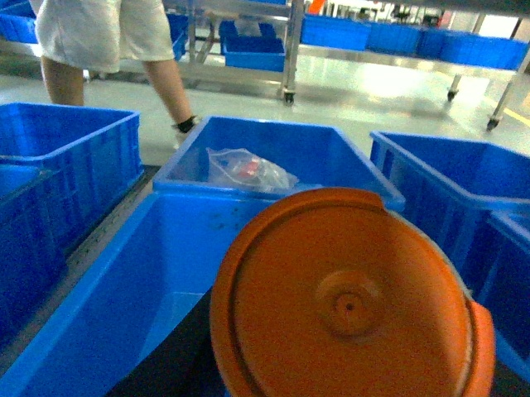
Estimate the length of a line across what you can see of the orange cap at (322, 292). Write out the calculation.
Real span ≈ 4.9 cm
Endpoints: (213, 292), (463, 292)
Span in the image = 463 - 213 = 250 px
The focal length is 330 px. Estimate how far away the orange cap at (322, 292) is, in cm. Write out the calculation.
Depth = focal length × real span / span in the image = 330 × 4.9 / 250 = 6.5 cm
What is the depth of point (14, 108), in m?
0.80
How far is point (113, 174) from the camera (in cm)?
70.9
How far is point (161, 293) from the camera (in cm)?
44.8
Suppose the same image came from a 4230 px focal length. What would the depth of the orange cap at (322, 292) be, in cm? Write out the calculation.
Depth = focal length × real span / span in the image = 4230 × 4.9 / 250 = 82.9 cm
